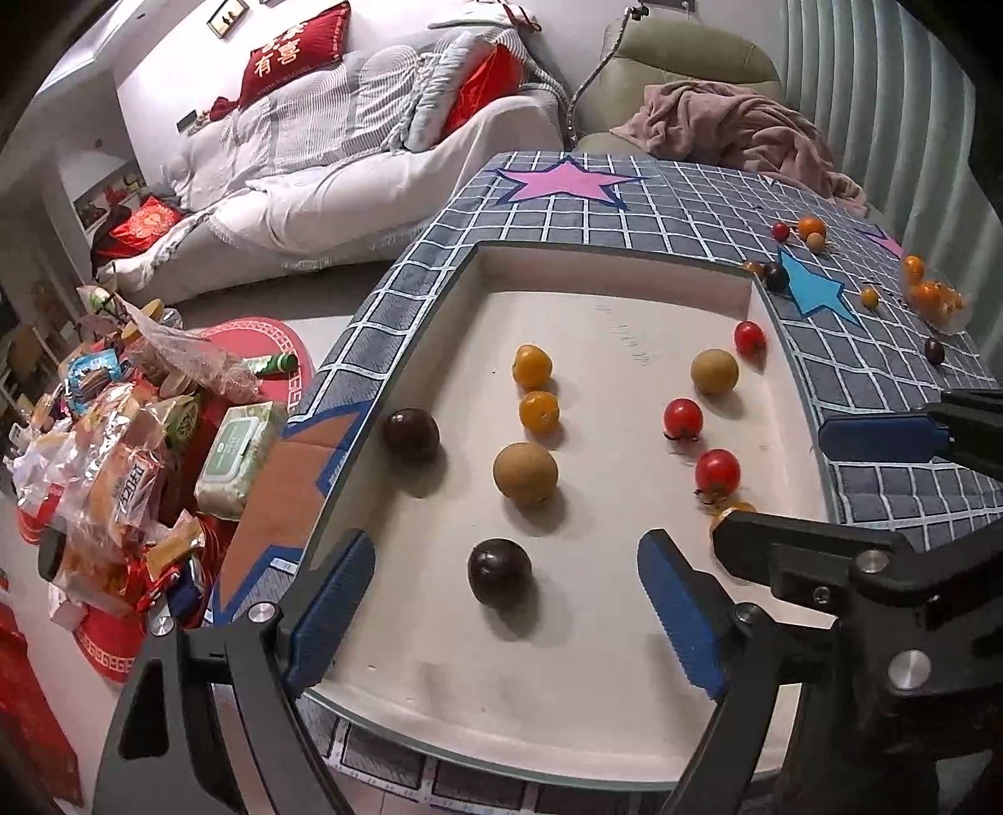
Query: Which way, closer to the camera or farther from it, must the checked cloth at (565, 214) be carried to arrive at the dark plum?
[1] closer
[2] farther
Result: [1] closer
Query: If the checked cloth at (565, 214) were slid to the dark plum, which way would it move in the image, down or up?
[1] up
[2] down
Result: [2] down
Query: i need to know: does the tan round fruit at (526, 474) go farther from the camera or closer to the camera when it's moved to the checked cloth at (565, 214)?
[1] closer
[2] farther
Result: [2] farther
Query: The white tray at (602, 314) is fixed in place. Closer to the camera or farther from it: which way does the dark plum have to go to reach it?
[1] farther
[2] closer
Result: [1] farther
Query: Would the robot find the tan round fruit at (526, 474) too wide for its fingers, which open to 6cm?
[1] Yes
[2] No
Result: [2] No
